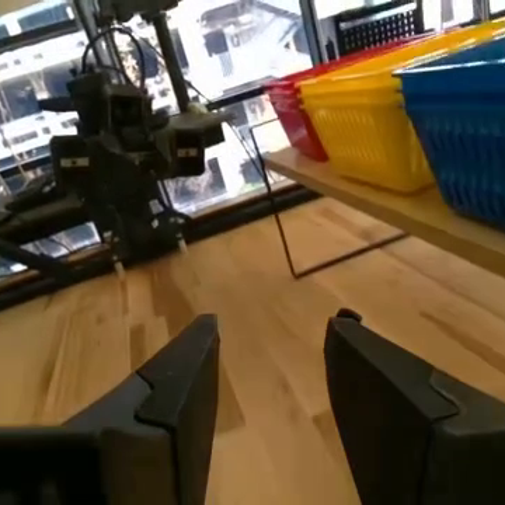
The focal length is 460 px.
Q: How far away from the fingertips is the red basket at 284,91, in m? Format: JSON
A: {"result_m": 0.341}
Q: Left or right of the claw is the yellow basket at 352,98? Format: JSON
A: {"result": "right"}
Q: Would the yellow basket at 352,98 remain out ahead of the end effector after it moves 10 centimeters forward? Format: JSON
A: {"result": true}
